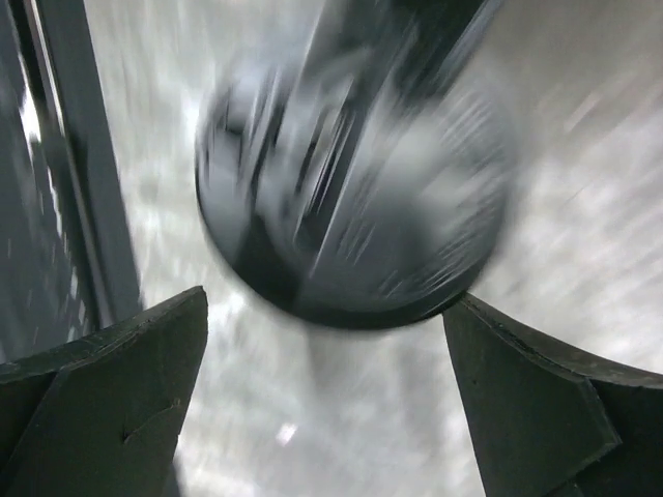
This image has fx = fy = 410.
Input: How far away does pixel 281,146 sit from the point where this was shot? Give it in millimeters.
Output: 103 mm
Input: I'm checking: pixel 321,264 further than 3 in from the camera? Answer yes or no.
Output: Yes
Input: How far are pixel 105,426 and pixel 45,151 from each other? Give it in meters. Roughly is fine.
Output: 0.21 m
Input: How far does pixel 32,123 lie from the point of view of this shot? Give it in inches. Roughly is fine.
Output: 9 in
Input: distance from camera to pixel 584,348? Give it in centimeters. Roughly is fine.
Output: 23 cm
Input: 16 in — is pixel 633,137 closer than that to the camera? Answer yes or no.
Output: Yes
